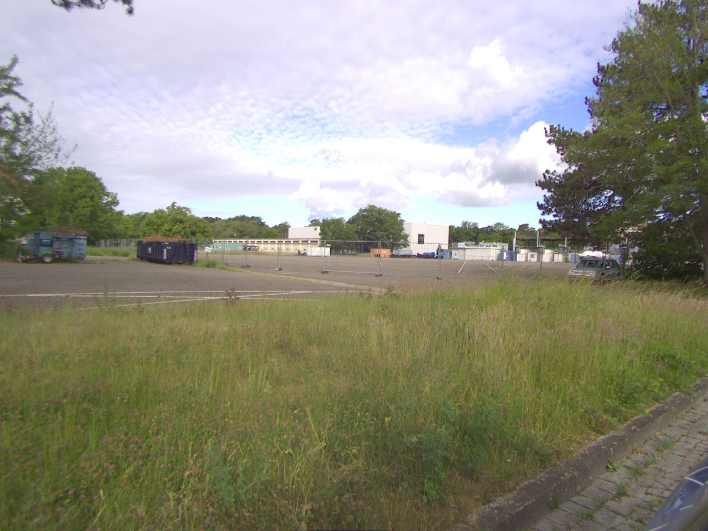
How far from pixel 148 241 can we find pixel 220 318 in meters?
29.0

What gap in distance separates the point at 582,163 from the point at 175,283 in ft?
81.7

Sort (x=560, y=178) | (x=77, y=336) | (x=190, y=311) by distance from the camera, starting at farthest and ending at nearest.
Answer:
(x=560, y=178)
(x=190, y=311)
(x=77, y=336)

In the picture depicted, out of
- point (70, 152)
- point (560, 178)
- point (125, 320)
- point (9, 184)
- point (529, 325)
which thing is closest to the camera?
point (529, 325)

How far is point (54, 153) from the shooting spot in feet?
77.2

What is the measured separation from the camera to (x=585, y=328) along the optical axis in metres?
5.85

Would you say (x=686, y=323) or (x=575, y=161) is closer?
(x=686, y=323)

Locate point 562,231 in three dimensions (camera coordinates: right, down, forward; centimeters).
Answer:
(1327, -211, 2822)

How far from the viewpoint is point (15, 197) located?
2079 cm

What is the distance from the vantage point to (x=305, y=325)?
610 cm

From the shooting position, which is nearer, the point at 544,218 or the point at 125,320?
the point at 125,320

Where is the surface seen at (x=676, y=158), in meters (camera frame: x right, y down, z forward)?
(15.85, -5.07, 21.87)

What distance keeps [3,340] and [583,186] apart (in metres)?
31.6

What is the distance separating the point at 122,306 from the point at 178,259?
24.8m

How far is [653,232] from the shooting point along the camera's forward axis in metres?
23.9

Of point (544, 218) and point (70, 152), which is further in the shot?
point (544, 218)

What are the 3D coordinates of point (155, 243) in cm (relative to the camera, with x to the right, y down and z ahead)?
(-1421, -155, 3122)

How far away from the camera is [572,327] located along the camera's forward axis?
19.6ft

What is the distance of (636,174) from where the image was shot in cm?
2610

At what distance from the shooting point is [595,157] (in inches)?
1085

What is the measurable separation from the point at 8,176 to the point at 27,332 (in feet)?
83.3

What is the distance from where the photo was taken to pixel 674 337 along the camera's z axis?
6.25m

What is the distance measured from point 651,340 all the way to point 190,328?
19.9 ft
